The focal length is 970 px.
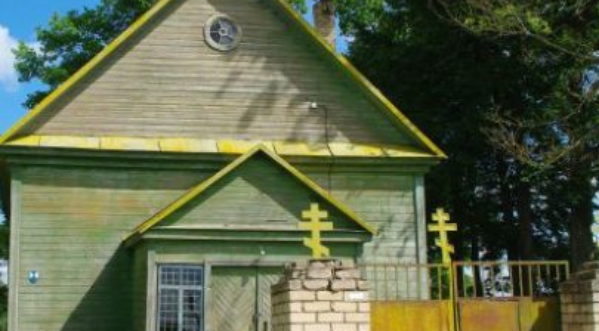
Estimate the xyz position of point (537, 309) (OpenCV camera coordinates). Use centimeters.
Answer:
(246, 150, 1045)

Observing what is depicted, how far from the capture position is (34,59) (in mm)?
35526

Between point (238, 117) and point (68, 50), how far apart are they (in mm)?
15971

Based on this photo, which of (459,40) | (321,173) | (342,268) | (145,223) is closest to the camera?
(342,268)

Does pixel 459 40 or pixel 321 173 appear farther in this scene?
pixel 459 40

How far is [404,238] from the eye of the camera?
71.0ft

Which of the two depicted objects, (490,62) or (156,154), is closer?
(156,154)

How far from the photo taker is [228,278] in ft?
58.4

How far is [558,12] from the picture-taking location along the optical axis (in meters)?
25.7

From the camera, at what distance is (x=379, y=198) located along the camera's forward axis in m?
21.9

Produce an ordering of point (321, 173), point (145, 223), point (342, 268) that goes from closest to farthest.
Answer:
point (342, 268) < point (145, 223) < point (321, 173)

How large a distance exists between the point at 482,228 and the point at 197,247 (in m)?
15.9

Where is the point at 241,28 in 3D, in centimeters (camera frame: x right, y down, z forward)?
(-130, -307, 2174)

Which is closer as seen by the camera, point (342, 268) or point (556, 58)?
point (342, 268)

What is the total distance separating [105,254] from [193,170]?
8.37 feet

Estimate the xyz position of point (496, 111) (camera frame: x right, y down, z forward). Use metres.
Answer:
(4.81, -1.34, 24.43)

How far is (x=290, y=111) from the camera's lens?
21.7 m

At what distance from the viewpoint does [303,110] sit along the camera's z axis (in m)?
21.8

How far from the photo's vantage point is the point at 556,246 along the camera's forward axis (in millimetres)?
31475

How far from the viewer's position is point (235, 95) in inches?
840

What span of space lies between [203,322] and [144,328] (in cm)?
116

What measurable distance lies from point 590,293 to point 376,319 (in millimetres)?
2171

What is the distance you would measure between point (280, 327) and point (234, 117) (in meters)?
12.1
